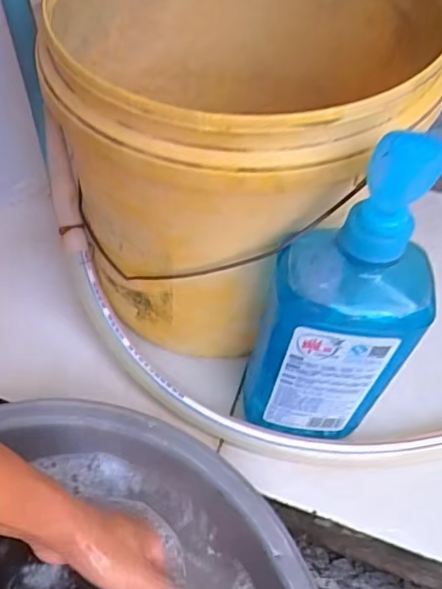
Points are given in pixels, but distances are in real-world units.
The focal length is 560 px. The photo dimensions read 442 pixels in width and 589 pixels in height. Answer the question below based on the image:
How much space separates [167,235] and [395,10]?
0.225 meters

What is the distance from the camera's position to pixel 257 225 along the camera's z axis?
0.376 meters

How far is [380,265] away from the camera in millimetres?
337

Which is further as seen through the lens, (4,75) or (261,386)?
(4,75)

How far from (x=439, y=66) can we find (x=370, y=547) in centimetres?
33.2

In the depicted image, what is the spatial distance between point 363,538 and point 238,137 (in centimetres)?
31.2

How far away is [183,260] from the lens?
405mm

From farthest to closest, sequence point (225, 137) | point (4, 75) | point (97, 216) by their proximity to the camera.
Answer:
point (4, 75), point (97, 216), point (225, 137)

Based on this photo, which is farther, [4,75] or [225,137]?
[4,75]

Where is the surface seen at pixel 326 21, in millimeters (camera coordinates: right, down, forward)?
(74, -206, 483)

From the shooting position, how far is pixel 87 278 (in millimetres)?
481

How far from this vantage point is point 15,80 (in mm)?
489

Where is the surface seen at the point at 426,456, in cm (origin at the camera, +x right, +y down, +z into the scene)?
(15.6, 13.0, 46.3)

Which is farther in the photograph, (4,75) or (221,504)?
(4,75)

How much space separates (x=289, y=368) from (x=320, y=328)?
0.049 metres

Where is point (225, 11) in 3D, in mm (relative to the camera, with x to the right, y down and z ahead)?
(-2, -229, 503)

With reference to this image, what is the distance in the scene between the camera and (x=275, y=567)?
37.2cm

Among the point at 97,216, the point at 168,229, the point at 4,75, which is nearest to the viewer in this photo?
the point at 168,229

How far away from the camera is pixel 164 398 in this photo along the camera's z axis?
1.544 feet

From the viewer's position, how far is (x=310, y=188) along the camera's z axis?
0.349 m

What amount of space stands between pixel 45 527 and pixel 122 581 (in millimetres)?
72

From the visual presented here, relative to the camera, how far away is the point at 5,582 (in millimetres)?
370

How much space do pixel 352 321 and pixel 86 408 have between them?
0.204 m
